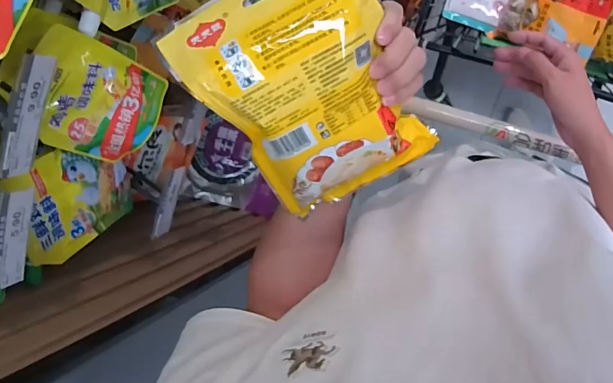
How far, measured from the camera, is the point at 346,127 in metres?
0.376

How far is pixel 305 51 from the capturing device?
0.343m

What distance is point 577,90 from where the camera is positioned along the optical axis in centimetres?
42.9

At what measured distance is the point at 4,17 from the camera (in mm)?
235

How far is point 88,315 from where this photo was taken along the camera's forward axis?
497 mm

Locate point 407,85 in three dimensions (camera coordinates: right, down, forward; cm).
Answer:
(8.6, -8.9, 38.0)

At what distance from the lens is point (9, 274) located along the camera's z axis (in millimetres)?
362

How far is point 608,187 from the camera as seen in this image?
1.338ft

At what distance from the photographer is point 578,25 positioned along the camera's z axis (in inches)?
26.34

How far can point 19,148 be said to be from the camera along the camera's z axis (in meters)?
0.325
